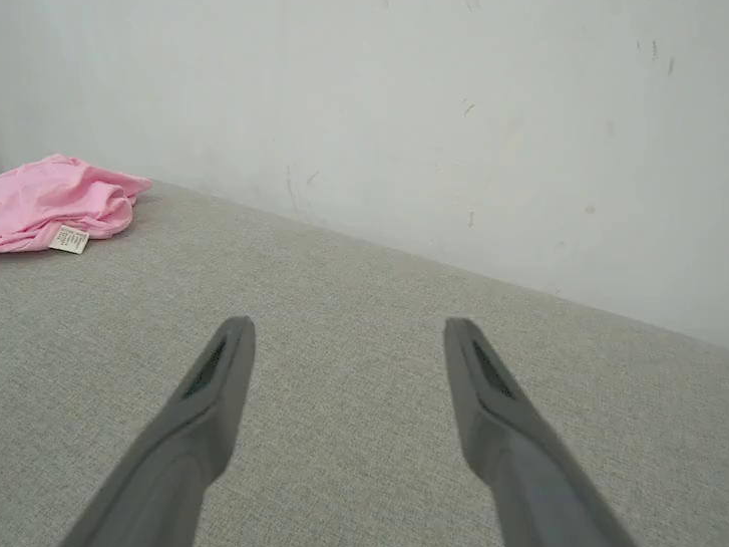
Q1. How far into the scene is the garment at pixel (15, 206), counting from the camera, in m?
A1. Close to 0.443 m.

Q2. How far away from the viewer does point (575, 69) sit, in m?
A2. It's roughly 0.484 m from the lens.

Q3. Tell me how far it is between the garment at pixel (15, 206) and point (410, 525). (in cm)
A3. Around 44.0 cm, point to point.

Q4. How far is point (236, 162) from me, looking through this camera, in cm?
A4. About 72.7 cm.

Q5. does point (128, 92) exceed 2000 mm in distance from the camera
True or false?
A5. False

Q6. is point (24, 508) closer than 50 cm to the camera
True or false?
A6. True

